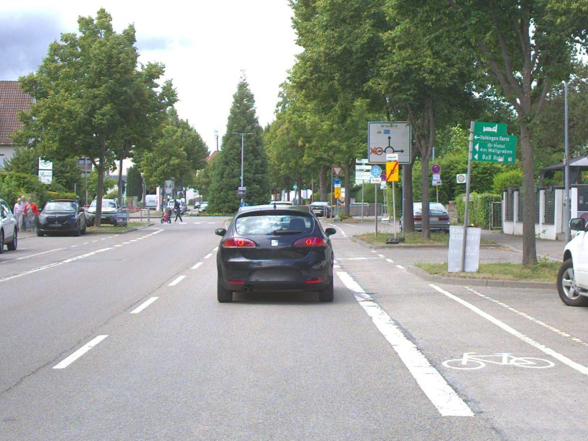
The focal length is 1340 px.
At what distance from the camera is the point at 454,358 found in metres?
13.0

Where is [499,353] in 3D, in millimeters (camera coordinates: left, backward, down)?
(-2037, -13251, 1311)

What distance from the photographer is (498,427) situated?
901cm

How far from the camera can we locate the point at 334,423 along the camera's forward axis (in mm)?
9250

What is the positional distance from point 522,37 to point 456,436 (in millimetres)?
18352

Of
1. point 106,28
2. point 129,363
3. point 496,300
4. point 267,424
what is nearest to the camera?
point 267,424

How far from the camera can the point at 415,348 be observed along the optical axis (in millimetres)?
13754

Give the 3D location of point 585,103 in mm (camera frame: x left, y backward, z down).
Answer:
(-8703, -39932, -3464)

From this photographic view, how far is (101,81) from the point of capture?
68986mm

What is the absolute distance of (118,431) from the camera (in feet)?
29.6

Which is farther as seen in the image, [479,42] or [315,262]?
[479,42]

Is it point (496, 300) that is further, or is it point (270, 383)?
point (496, 300)

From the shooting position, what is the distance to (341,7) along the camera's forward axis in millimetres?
42386

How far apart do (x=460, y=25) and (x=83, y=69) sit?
4444 centimetres

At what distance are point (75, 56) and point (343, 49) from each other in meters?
29.6

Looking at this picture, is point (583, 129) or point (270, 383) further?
point (583, 129)

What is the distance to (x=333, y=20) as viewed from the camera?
141ft

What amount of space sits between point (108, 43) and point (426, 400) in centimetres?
5934

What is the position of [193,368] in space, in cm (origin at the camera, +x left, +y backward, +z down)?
(92, -1223, 134)

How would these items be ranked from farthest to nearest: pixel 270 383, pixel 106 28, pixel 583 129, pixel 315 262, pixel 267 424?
1. pixel 106 28
2. pixel 583 129
3. pixel 315 262
4. pixel 270 383
5. pixel 267 424

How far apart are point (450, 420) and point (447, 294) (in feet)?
40.0

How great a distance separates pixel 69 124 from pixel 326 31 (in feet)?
84.8

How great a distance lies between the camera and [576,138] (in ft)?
136
